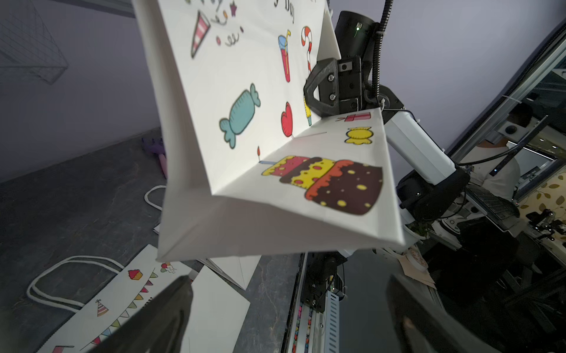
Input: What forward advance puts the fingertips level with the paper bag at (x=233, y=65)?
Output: 4 cm.
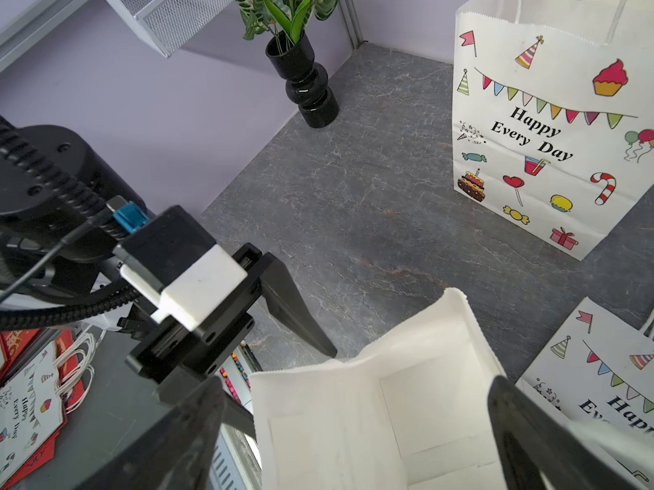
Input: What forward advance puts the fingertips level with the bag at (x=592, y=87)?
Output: 18 cm.
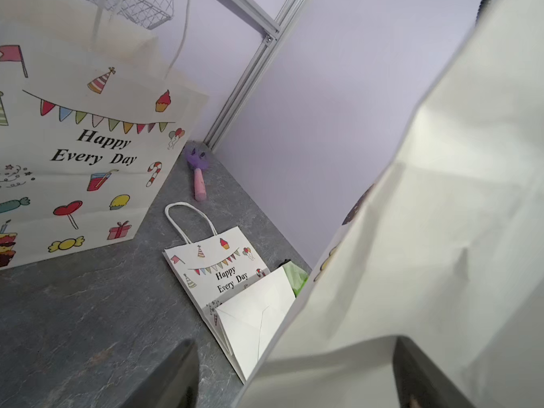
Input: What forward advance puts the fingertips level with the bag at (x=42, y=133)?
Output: 18 cm.
